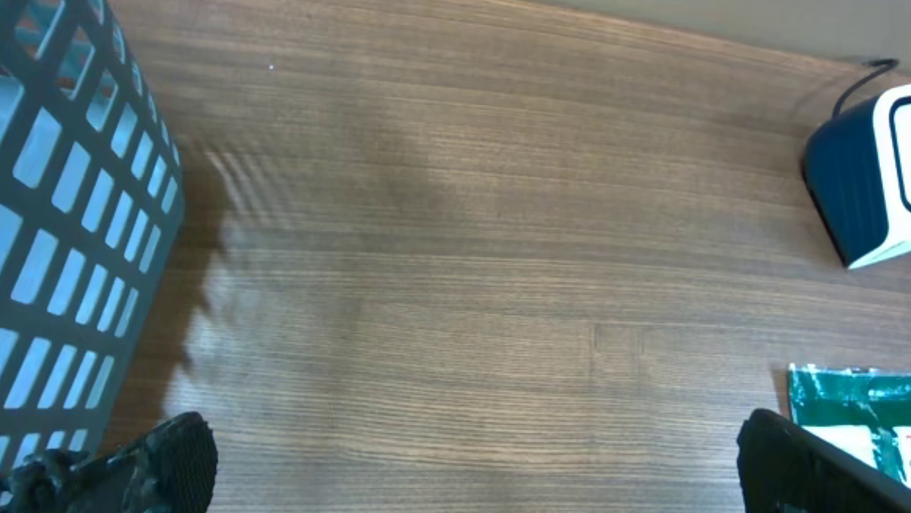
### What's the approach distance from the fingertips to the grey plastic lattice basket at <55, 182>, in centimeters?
Looks like 12.2 cm.

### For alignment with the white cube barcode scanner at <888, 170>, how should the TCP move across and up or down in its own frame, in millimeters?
Aligning the claw with the white cube barcode scanner at <888, 170> in the gripper's frame takes 290 mm right and 28 mm down.

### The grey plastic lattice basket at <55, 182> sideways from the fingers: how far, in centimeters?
For the grey plastic lattice basket at <55, 182>: 16.8 cm left.

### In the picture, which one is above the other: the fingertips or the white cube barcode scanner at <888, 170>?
The white cube barcode scanner at <888, 170> appears above the fingertips in the picture.

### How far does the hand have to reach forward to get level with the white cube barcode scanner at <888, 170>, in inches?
Looks like 11.0 in.

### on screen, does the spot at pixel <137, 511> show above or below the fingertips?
The spot at pixel <137, 511> appears below the fingertips in the picture.

